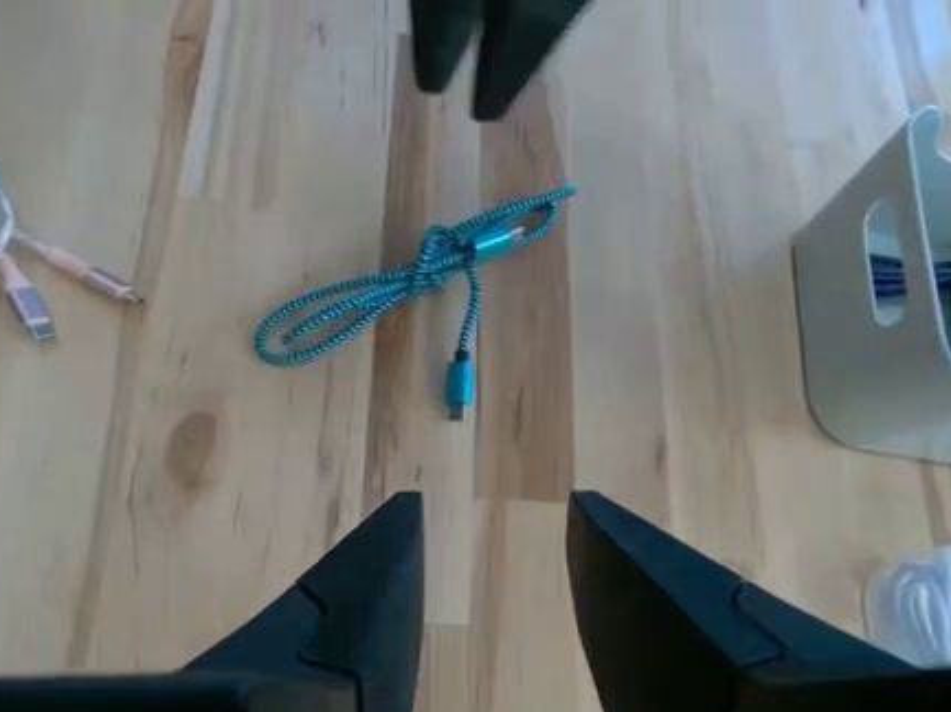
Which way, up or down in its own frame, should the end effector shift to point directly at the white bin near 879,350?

Down.

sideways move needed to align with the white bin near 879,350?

0.171m right.

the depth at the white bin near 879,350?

About 0.293m.

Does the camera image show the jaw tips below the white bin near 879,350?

Yes.

